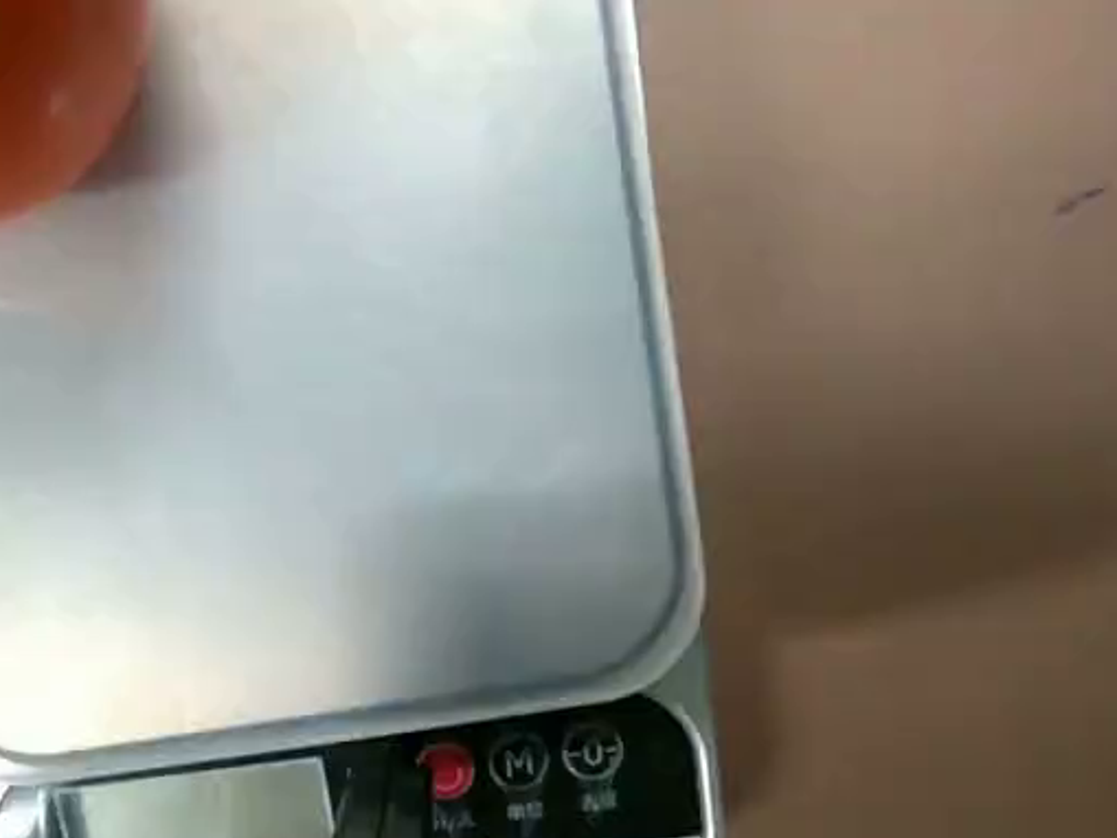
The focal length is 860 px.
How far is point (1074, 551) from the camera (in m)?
0.180
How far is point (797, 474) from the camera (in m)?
0.180
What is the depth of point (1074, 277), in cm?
17.4
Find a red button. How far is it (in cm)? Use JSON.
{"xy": [448, 762], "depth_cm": 16.8}
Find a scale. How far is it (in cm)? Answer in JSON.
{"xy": [268, 466], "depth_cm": 14.7}
